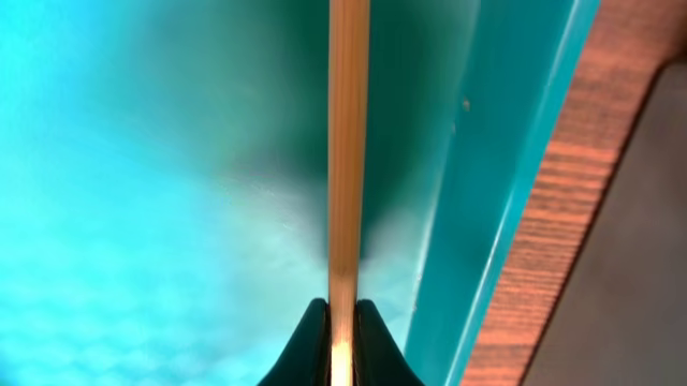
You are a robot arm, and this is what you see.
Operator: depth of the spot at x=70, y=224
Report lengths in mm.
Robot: 108 mm.
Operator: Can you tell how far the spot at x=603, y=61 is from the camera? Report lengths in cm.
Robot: 8 cm.
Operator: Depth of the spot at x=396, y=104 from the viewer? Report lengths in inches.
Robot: 3 in.
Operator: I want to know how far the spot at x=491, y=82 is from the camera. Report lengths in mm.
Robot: 75 mm.
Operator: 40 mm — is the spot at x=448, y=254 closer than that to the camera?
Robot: No.
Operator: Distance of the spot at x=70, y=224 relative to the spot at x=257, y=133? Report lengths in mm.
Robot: 69 mm.
